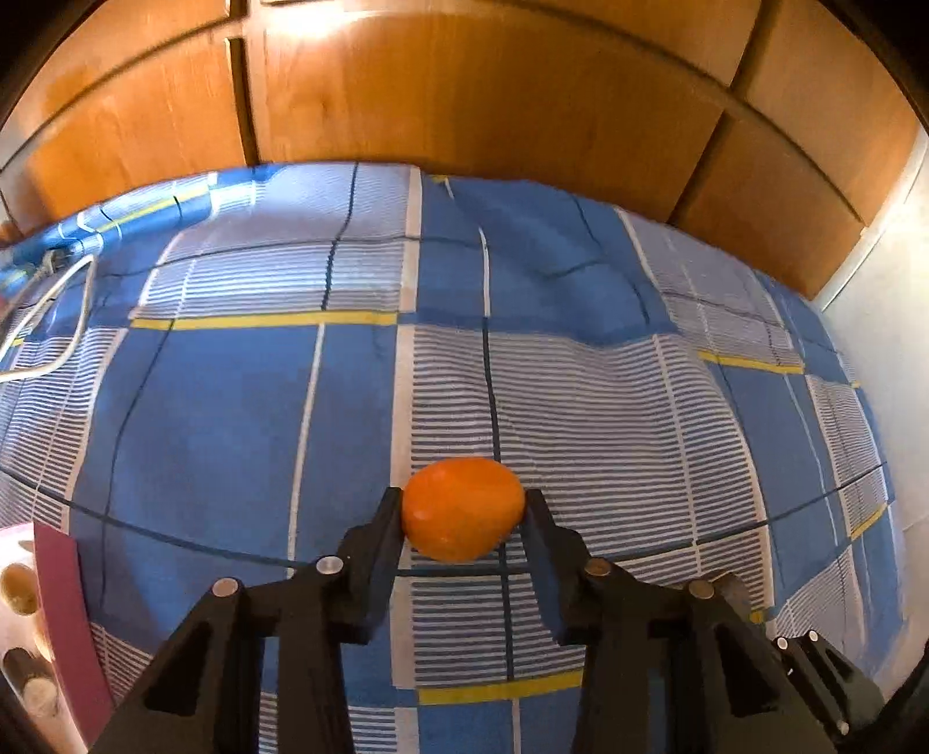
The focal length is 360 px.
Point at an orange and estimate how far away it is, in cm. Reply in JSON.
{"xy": [463, 506], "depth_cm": 10.2}
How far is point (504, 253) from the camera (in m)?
0.183
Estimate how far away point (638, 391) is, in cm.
16.0
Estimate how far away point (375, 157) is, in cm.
22.0
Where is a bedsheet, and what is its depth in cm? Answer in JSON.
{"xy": [298, 336], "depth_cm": 15.0}
